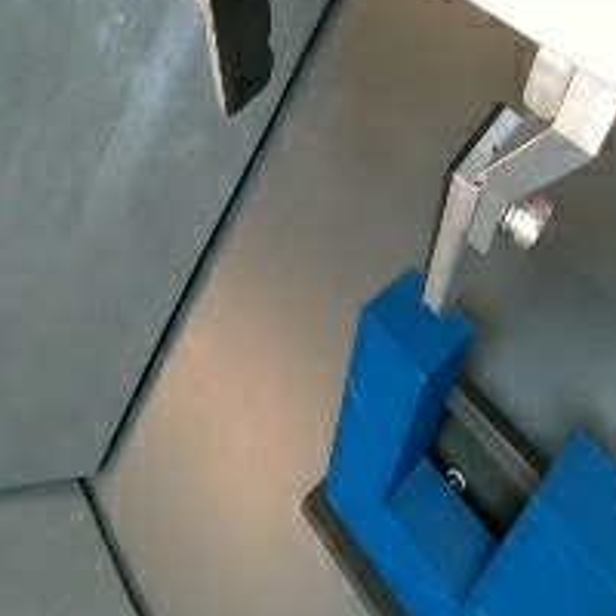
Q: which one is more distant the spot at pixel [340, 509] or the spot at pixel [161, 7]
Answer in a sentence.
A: Measured from the camera, the farther of the spot at pixel [340, 509] and the spot at pixel [161, 7] is the spot at pixel [161, 7].
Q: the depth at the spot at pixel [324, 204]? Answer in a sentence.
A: The distance between the camera and the spot at pixel [324, 204] comes out to 29.4 cm.
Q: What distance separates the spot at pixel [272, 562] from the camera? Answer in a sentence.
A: In this image, the depth of the spot at pixel [272, 562] is roughly 28.8 cm.
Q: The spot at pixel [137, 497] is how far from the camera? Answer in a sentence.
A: The camera is separated from the spot at pixel [137, 497] by 34.9 cm.
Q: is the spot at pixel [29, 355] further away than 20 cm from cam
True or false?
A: True.
